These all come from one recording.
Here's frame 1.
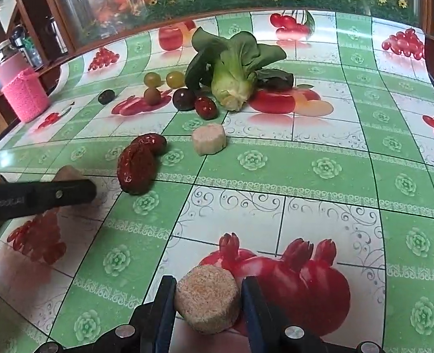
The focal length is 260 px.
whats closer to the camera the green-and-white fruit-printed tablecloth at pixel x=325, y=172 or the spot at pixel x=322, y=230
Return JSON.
{"result": "spot at pixel x=322, y=230"}
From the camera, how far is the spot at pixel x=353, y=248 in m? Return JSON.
{"result_m": 0.131}
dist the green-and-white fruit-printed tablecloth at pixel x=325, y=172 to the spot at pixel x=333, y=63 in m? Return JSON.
{"result_m": 0.240}
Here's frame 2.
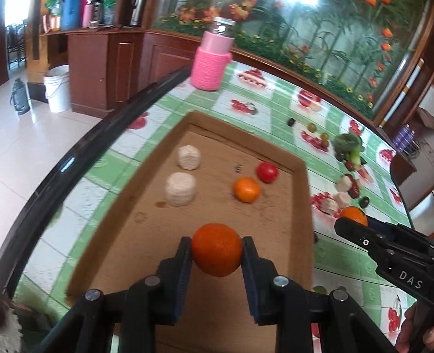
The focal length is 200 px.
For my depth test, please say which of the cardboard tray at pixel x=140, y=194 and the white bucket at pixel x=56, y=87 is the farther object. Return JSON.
{"result": "white bucket"}
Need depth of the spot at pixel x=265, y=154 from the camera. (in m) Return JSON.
{"result_m": 0.318}
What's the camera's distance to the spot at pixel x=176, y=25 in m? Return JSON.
{"result_m": 1.029}
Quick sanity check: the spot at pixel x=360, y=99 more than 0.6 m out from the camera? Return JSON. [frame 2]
{"result": true}
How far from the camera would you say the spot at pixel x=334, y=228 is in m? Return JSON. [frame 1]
{"result_m": 0.143}
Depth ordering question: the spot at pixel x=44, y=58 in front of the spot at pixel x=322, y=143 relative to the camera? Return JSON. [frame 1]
{"result": false}
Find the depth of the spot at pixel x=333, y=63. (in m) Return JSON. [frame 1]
{"result_m": 0.325}
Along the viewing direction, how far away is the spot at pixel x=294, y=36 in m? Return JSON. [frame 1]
{"result_m": 0.350}
